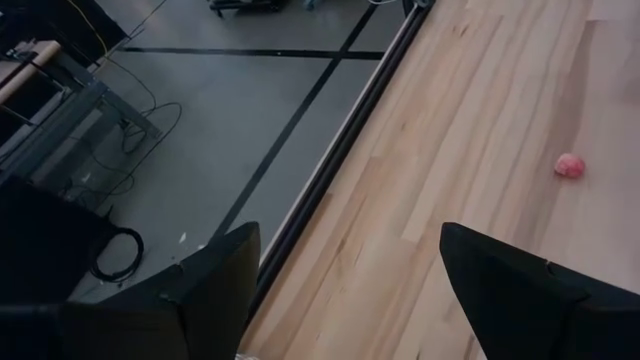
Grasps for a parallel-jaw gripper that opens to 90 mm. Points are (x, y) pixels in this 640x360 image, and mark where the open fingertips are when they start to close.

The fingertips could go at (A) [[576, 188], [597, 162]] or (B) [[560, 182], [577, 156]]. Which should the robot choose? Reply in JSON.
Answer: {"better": "B", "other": "slips"}

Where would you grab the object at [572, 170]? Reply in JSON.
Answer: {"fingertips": [[563, 185], [573, 152]]}

